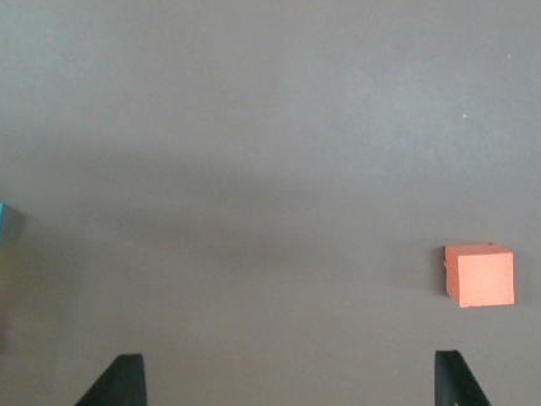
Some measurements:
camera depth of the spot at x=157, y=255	628 mm
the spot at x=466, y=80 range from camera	552 mm
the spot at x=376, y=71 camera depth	564 mm
